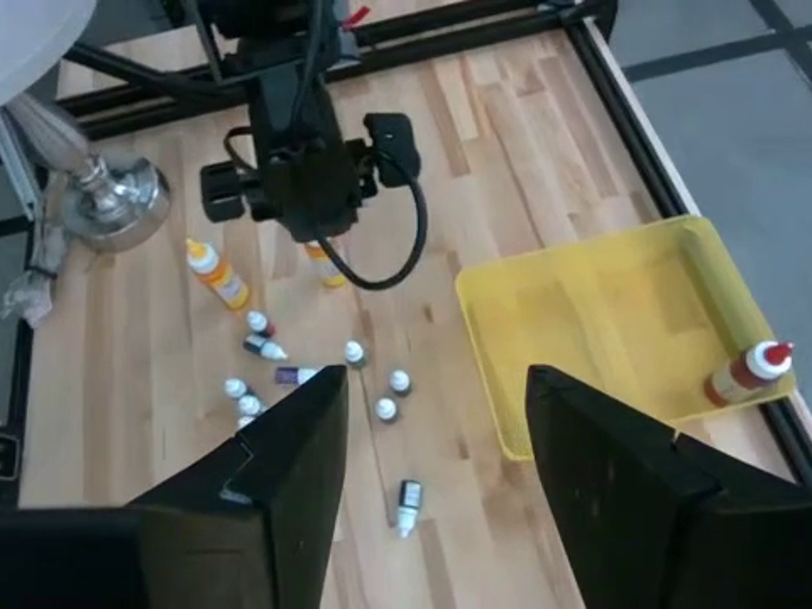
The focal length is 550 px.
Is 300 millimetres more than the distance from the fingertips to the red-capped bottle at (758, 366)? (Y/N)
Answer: N
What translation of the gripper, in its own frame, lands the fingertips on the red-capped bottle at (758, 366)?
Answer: right by 279 millimetres, then down by 146 millimetres, then forward by 295 millimetres
